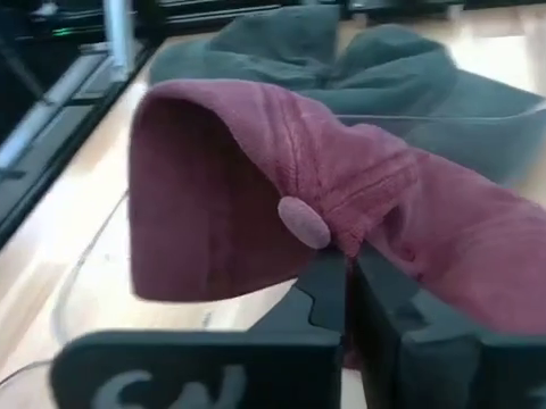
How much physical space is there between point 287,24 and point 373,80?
0.579ft

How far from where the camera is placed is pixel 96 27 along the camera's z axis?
0.666 metres

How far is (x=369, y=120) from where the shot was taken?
273 millimetres

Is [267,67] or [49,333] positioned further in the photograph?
[267,67]

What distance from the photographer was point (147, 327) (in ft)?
0.927

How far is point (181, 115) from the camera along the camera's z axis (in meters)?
0.130

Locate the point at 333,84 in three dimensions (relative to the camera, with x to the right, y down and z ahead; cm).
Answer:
(6.1, -11.9, 36.2)

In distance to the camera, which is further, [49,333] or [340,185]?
[49,333]

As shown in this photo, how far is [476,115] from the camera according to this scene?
0.266 metres

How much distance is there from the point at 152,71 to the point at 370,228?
0.431 meters

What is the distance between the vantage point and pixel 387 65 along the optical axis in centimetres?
30.7

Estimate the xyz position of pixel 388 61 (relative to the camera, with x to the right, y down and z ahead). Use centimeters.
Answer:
(10.2, -12.6, 31.8)

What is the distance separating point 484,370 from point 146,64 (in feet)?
1.999

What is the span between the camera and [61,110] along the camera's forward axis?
0.526m

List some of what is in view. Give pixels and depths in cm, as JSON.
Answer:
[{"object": "top button", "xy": [307, 223], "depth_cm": 10.1}]

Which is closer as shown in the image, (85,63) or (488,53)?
(488,53)

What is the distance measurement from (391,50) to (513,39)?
0.172 m

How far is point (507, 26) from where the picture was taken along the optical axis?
1.299 feet
